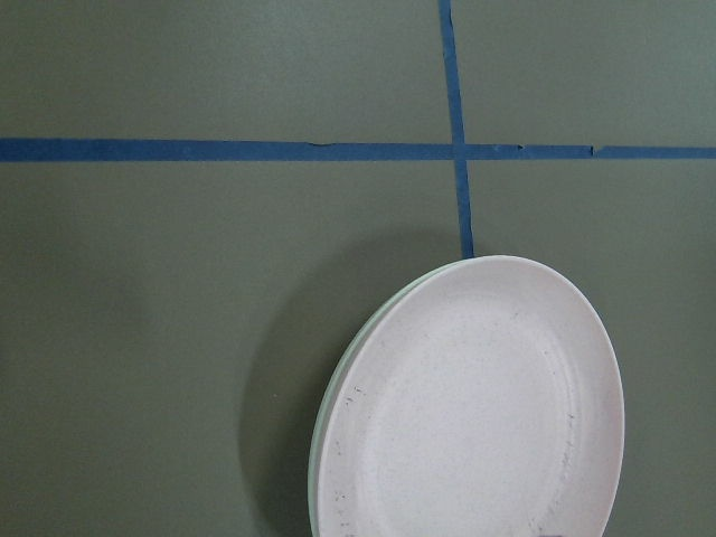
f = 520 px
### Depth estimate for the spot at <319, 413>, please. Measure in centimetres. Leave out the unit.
25.7

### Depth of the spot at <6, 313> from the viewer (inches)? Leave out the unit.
8.6

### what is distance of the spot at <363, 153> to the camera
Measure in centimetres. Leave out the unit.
29.4

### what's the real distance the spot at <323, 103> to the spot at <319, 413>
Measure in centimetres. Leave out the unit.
16.4

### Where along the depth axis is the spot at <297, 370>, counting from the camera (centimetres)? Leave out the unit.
27.5

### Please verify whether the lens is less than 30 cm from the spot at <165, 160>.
yes

